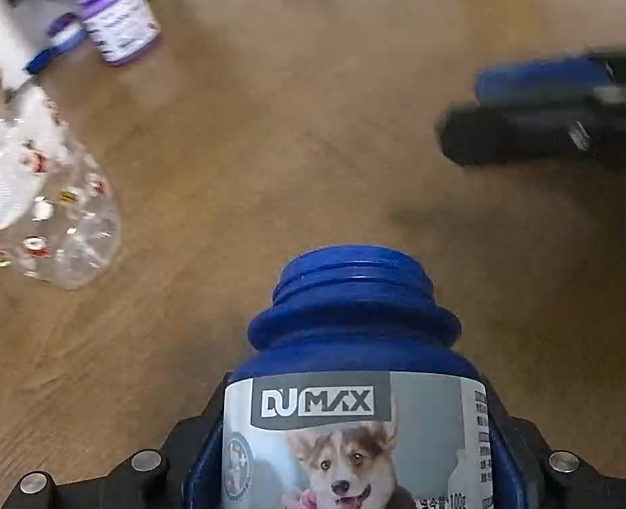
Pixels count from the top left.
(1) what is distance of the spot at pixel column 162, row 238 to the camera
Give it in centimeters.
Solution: 20.2cm, roughly.
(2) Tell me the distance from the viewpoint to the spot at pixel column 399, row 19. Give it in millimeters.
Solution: I'd say 264mm.
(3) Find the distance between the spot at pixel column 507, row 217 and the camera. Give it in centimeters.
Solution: The depth is 15.5cm.
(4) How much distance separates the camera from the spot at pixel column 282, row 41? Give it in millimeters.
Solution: That's 284mm.
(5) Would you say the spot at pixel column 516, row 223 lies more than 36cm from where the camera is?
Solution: No.
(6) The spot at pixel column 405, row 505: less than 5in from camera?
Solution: Yes.
